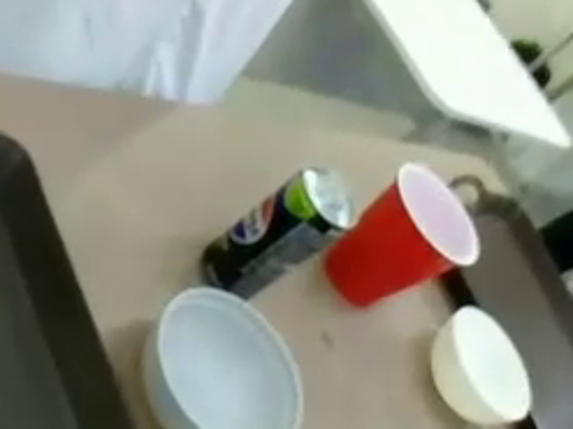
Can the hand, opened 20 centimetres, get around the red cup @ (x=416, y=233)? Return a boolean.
true
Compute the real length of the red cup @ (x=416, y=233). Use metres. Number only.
0.131
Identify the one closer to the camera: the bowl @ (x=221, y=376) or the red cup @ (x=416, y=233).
bowl
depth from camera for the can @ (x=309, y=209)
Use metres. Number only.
0.543
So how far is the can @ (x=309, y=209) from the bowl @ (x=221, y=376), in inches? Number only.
4.9
